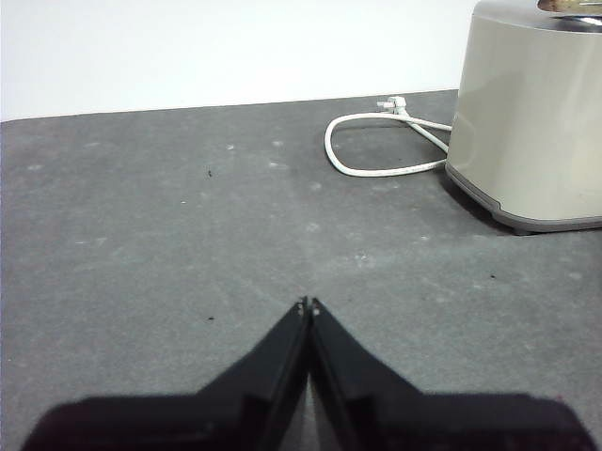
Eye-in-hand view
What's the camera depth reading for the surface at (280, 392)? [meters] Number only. 0.082
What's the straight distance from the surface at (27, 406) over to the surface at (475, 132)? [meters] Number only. 0.397
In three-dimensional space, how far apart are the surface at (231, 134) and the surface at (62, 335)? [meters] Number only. 0.396
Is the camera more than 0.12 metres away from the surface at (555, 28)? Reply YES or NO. YES.
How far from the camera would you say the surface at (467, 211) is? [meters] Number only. 0.423
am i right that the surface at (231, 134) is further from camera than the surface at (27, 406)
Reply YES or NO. YES.
